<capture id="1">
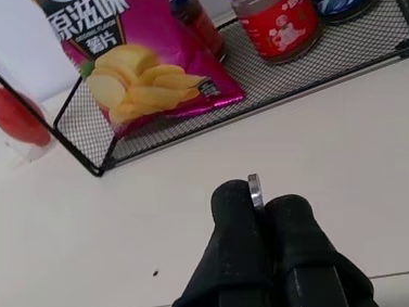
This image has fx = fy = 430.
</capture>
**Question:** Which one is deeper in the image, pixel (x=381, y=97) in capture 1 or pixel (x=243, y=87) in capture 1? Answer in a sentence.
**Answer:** For pixel (x=243, y=87) in capture 1 versus pixel (x=381, y=97) in capture 1, the deeper object is pixel (x=243, y=87) in capture 1.

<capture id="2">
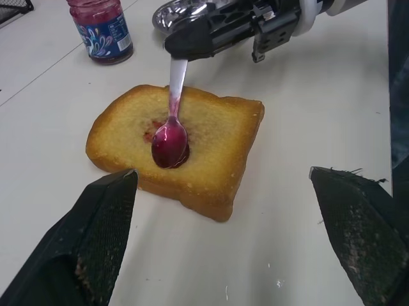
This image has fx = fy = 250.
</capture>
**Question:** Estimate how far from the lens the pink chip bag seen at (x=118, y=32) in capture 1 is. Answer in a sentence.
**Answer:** The pink chip bag seen at (x=118, y=32) in capture 1 is at a depth of 0.332 m.

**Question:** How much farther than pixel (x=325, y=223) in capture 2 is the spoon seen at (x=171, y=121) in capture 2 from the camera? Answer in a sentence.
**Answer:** Subtracting the depth of pixel (x=325, y=223) in capture 2 from that of the spoon seen at (x=171, y=121) in capture 2 gives 0.105 m.

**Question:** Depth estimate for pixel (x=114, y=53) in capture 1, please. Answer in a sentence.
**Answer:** Pixel (x=114, y=53) in capture 1 lies at roughly 0.342 m from the camera.

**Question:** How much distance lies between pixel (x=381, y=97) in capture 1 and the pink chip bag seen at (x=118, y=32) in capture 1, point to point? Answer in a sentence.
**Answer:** A straight line from pixel (x=381, y=97) in capture 1 to the pink chip bag seen at (x=118, y=32) in capture 1 would be 0.197 m long.

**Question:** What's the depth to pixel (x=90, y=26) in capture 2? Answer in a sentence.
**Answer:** The distance from the camera to pixel (x=90, y=26) in capture 2 comes out to 0.279 m.

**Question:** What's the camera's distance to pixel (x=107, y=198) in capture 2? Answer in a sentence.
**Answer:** The distance between the lens and pixel (x=107, y=198) in capture 2 is 0.071 m.

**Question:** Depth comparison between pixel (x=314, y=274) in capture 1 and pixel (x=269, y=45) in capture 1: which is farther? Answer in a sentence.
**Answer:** For pixel (x=314, y=274) in capture 1 versus pixel (x=269, y=45) in capture 1, the deeper object is pixel (x=269, y=45) in capture 1.

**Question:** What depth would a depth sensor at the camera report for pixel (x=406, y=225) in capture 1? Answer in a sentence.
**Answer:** Pixel (x=406, y=225) in capture 1 has a depth from the camera of 0.210 m.

